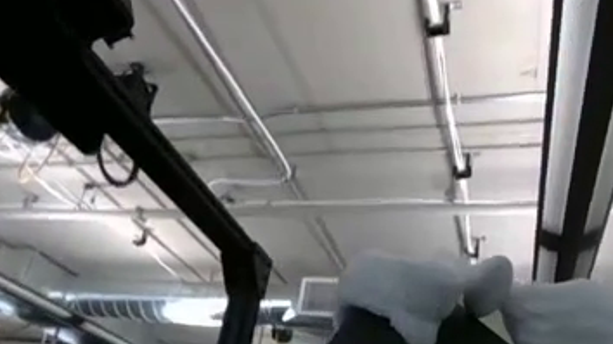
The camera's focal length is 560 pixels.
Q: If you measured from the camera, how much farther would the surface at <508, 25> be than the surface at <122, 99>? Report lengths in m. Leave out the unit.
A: 1.58
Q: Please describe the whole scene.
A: The view looks up at a pale ceiling crossed by pipes, with a ridged metal duct near the lower left. A black arm-like frame slants across the left side, and soft-looking pale grey shapes rise from the bottom right.
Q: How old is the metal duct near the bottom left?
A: I can't tell its age from a photo.
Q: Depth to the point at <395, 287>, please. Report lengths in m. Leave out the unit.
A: 0.09
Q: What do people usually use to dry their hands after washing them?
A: A towel.
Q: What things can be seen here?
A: I can see a ceiling, pipes, a ridged metal duct, a black frame, some cables, bright lights and soft-looking pale grey shapes.
